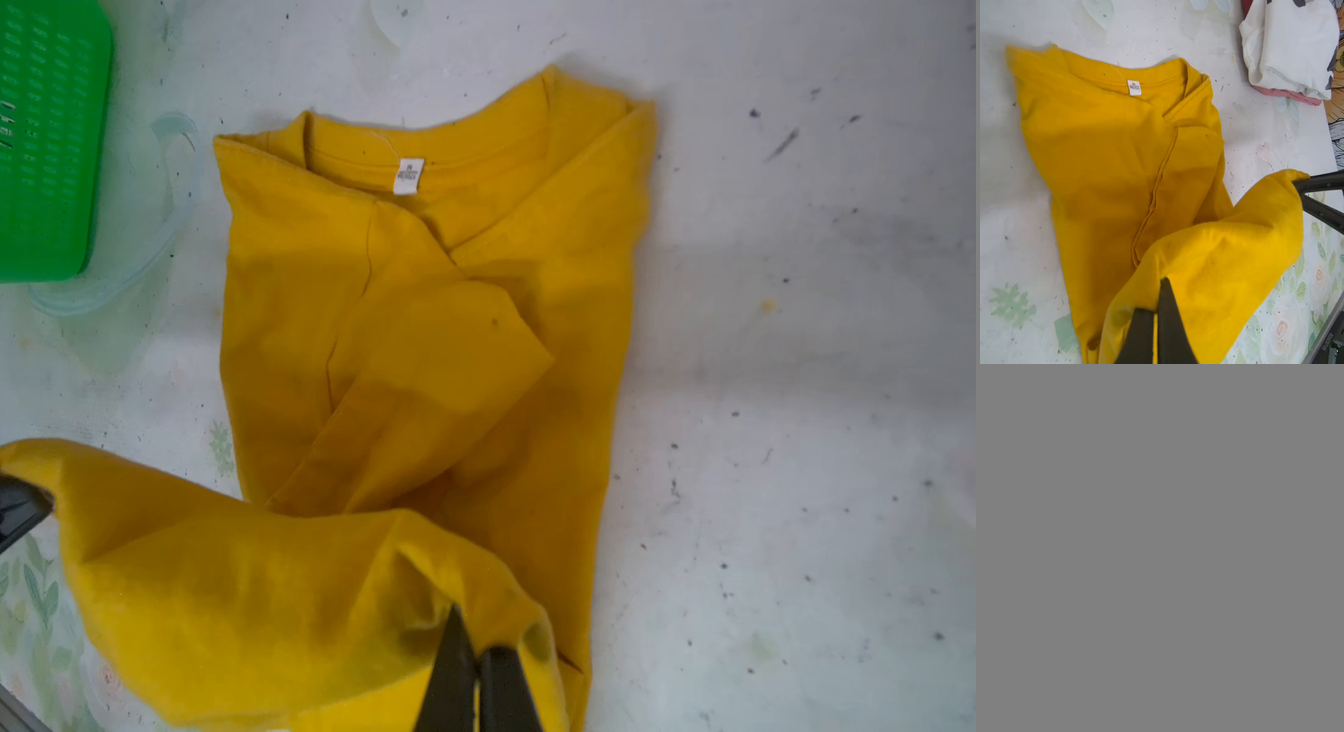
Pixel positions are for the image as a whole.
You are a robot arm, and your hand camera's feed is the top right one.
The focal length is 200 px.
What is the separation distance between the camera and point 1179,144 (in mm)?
217

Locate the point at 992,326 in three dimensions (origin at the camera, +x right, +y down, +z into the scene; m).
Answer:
(-0.121, 0.096, 0.146)

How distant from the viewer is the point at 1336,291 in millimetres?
452

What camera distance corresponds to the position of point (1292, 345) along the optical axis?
1.143ft

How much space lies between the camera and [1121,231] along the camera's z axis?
0.183 m

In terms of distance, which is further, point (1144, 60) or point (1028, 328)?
point (1144, 60)

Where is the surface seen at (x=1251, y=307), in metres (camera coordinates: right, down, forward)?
(0.058, 0.076, 0.136)

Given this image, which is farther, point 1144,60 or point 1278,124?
point 1278,124

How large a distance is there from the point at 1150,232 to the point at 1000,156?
136mm

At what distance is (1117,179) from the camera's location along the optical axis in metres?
0.184

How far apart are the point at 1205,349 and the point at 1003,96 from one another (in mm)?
216

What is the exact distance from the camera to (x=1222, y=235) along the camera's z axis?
0.373ft

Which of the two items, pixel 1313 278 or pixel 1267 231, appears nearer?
pixel 1267 231

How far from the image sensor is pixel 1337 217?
17.9 centimetres

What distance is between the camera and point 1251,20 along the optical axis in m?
0.305

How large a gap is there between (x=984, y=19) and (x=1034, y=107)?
7.9cm
